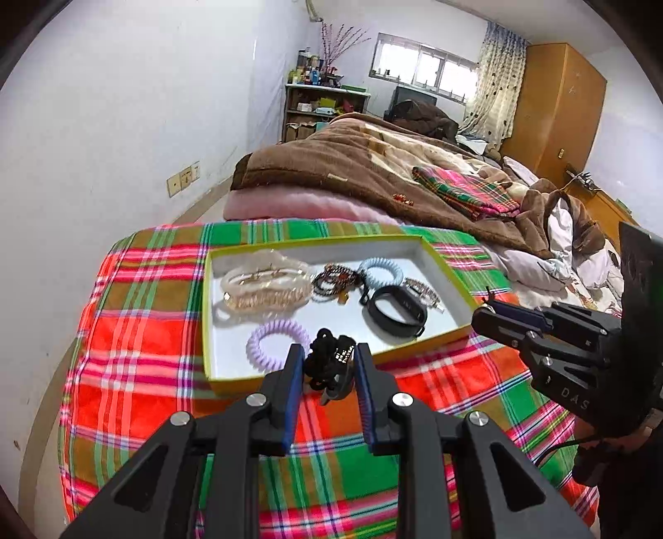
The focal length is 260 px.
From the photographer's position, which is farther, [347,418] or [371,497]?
[347,418]

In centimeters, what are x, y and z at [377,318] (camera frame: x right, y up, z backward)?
(4.9, -3.2, -25.1)

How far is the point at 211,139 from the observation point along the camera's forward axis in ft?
3.56

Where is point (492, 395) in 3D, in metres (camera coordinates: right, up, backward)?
(0.173, -0.115, -0.210)

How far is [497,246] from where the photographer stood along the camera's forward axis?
529 millimetres

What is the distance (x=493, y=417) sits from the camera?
0.19 meters

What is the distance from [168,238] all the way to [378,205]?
388mm

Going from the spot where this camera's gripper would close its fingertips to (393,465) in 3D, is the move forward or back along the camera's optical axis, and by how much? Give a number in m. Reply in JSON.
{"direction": "forward", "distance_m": 0.029}

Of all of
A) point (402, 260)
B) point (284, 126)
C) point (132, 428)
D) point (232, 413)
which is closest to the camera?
point (232, 413)

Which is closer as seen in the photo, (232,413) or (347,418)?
(232,413)

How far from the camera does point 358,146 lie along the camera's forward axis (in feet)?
2.31

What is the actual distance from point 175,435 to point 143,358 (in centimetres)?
18.1

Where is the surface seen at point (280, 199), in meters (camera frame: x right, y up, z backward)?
(-0.091, 0.166, -0.468)

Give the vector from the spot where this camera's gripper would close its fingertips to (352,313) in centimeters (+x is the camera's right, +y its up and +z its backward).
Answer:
(2.5, 0.6, -13.1)

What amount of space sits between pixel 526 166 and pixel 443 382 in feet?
7.67

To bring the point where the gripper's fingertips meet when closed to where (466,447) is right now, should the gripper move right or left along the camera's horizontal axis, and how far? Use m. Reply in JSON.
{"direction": "right", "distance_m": 0.041}

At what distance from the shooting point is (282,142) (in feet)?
6.76

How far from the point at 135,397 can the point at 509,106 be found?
9.885 feet

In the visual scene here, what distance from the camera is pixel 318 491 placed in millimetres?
140

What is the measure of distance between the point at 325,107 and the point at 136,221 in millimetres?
1897

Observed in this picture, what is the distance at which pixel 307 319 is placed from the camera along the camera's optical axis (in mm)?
248

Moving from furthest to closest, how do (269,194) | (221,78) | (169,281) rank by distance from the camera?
(221,78)
(269,194)
(169,281)

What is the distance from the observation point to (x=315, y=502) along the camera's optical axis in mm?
134

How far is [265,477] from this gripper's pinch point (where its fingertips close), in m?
0.11

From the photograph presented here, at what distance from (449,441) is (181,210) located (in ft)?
4.29

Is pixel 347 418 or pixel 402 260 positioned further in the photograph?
pixel 402 260

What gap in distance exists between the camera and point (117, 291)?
0.23m
